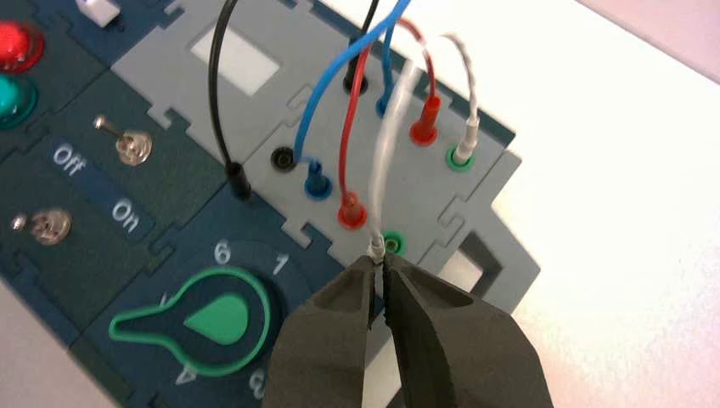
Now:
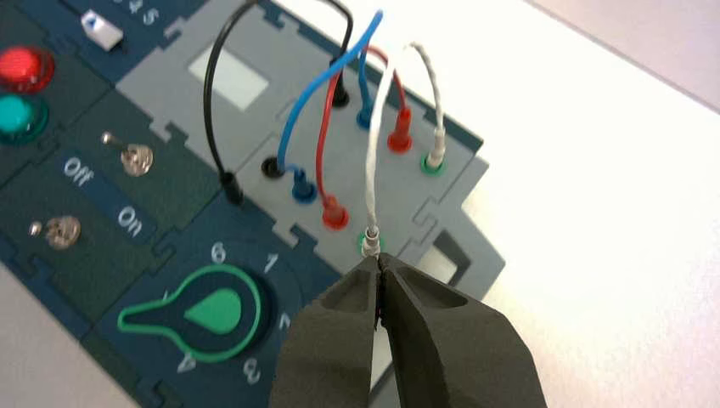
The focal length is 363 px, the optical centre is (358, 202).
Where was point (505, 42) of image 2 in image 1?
[529, 30]
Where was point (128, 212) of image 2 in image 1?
[124, 205]
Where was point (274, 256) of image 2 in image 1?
[284, 257]
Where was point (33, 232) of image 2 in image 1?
[17, 226]
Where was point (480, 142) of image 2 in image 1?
[513, 134]
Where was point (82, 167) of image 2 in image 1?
[74, 155]
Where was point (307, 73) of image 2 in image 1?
[322, 56]
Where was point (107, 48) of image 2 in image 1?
[102, 24]
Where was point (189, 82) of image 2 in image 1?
[192, 63]
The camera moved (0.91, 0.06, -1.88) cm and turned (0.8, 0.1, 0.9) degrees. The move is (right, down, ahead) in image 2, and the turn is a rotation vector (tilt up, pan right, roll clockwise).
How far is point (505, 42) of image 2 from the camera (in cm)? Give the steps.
In image 1: (529, 30)
Lens distortion: small
With the camera's turn undone = (529, 30) rotated by (-0.8, -0.1, -0.9) degrees = (524, 34)
Disparity in x = 524 - 505 = 19 px
Pixels from centre = 524 - 358 = 166 px
Depth = (focal length · move right - pixels from centre · move ahead) / disparity = (363 · 0.91 - 166 · (-1.88)) / 19 = (330.33 - (-312.08)) / 19 = 642.41 / 19 = 33.8 cm
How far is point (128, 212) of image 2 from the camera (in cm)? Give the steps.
In image 1: (124, 205)
Lens distortion: small
With the camera's turn undone = (124, 205) rotated by (-0.8, -0.1, -0.9) degrees = (123, 214)
Disparity in x = 123 - 128 = -5 px, too small to triangulate
Estimated depth ≈ 19.7 cm
